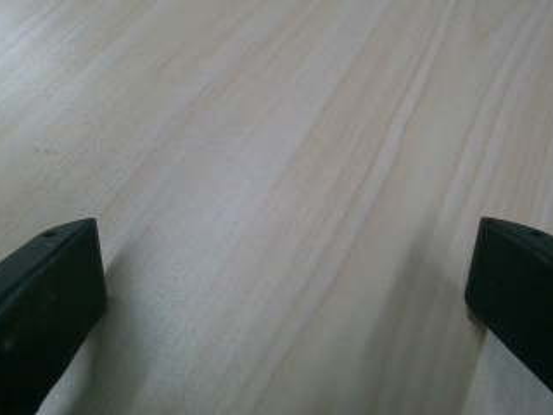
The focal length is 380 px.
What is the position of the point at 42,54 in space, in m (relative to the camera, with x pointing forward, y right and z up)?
(0.127, -0.084, 0.055)

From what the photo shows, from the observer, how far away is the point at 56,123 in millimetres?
116

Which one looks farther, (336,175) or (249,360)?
(336,175)

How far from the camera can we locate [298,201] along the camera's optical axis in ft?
0.363

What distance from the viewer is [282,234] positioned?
10.7cm

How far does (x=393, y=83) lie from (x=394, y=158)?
0.031 m

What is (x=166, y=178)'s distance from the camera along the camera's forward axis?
0.112 meters

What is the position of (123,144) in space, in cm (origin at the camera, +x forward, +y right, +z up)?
(11.5, -4.9, 2.0)

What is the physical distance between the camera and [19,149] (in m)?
0.110

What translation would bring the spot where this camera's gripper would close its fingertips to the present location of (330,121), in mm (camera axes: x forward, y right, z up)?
(9, 16, 34)

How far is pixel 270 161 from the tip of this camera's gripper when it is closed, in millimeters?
21

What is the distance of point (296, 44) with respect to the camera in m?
0.137

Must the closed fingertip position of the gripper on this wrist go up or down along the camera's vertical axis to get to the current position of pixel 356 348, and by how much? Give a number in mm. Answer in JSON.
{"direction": "down", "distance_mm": 29}

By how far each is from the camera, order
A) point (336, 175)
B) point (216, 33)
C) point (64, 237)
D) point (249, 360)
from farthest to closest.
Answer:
point (216, 33) → point (336, 175) → point (249, 360) → point (64, 237)

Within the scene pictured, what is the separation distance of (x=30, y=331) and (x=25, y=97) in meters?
0.093

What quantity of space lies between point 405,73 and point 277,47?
0.046 metres

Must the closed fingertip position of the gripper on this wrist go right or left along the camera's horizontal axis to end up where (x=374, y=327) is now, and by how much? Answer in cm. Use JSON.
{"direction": "right", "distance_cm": 2.4}

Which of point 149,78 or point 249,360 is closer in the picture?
point 249,360

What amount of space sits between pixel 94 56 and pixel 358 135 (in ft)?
0.317

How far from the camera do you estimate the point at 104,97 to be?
0.121m

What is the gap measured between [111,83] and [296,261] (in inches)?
3.42

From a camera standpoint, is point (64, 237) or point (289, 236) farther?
point (289, 236)

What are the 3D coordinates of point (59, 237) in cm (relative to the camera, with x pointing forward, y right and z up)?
(7.1, -4.3, -0.6)

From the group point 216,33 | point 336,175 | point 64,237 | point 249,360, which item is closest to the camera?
point 64,237

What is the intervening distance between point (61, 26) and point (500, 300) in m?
0.163

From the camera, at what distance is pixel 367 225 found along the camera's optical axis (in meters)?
0.110

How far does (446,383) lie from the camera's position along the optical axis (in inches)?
3.72
